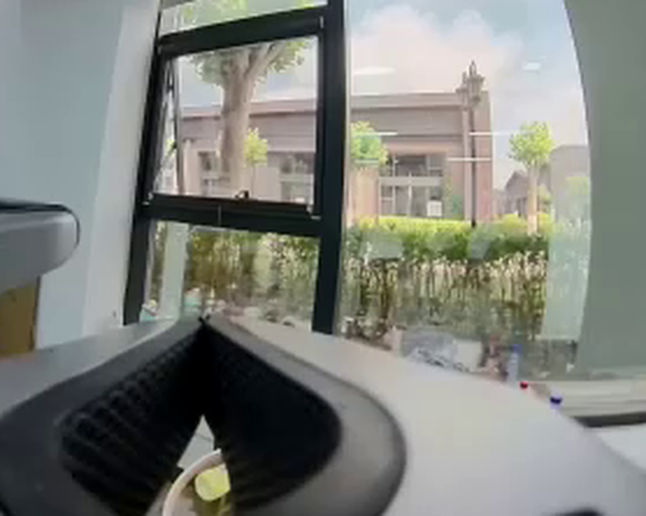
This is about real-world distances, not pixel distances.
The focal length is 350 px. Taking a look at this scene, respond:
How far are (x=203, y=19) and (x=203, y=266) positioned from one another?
3.924 feet

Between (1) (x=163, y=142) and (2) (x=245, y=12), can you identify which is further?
(1) (x=163, y=142)

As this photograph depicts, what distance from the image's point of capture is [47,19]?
118.1 cm

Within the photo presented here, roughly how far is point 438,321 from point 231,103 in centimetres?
120.6

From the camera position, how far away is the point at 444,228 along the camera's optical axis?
1.287 meters

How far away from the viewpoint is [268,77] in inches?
52.49

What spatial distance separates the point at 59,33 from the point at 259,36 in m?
1.098

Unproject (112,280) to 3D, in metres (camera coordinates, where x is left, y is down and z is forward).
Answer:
(0.906, 0.146, 1.396)

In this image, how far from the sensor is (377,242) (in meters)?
1.342

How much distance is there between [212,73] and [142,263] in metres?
0.983

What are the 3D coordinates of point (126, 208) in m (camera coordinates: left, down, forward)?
(0.873, -0.190, 1.405)

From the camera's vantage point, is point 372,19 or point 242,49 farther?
point 242,49

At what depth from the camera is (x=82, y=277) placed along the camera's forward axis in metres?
1.251

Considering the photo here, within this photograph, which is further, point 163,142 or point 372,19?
point 163,142

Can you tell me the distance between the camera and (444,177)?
4.034 feet

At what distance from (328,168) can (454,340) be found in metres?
0.776

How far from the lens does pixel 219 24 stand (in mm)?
1290

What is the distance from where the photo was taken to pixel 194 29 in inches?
51.58

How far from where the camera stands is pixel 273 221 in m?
1.361

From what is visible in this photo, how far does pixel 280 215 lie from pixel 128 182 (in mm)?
716

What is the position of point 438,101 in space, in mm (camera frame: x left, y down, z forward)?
(-428, -516, 1175)
